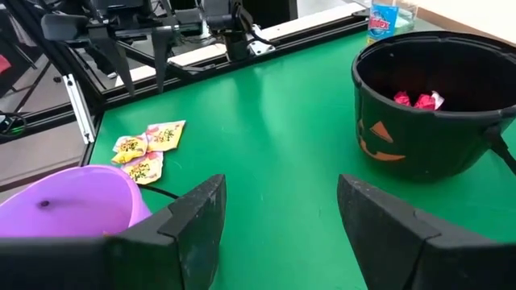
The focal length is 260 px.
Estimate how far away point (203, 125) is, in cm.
51.3
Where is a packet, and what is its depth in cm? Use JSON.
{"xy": [164, 133], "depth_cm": 50.7}
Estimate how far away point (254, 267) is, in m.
0.309
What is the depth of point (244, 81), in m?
0.597
